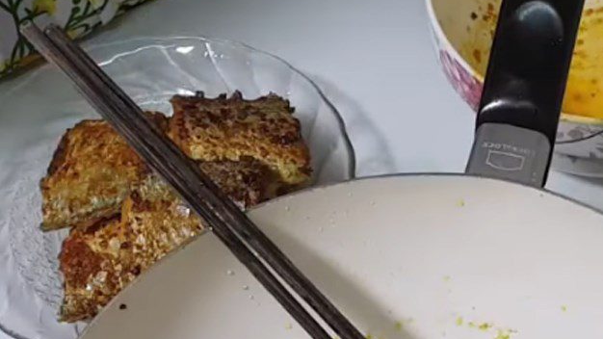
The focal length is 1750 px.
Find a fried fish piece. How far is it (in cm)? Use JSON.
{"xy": [144, 234], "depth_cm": 66.9}
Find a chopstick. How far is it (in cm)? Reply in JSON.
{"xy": [292, 280], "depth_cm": 59.0}
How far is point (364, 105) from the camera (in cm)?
74.7
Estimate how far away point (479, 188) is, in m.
0.622
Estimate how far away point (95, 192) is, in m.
0.691
